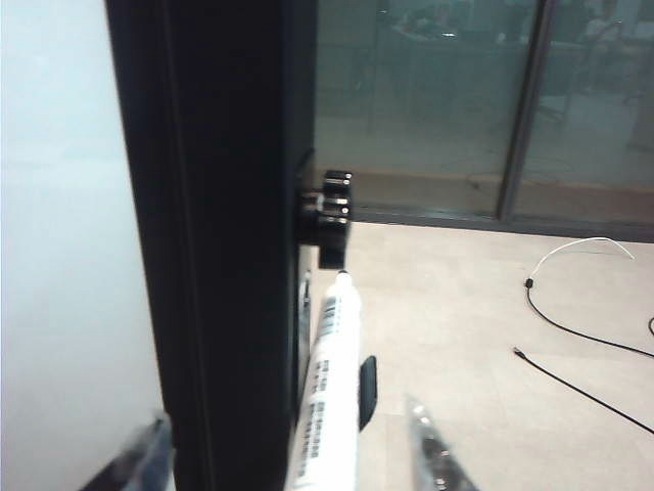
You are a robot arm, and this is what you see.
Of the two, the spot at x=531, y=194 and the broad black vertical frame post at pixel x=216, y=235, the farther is the spot at x=531, y=194.
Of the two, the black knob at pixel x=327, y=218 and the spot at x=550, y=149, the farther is the spot at x=550, y=149.
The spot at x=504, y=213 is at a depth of 2.20 metres.
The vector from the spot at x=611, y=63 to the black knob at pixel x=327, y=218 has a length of 2.25 metres.
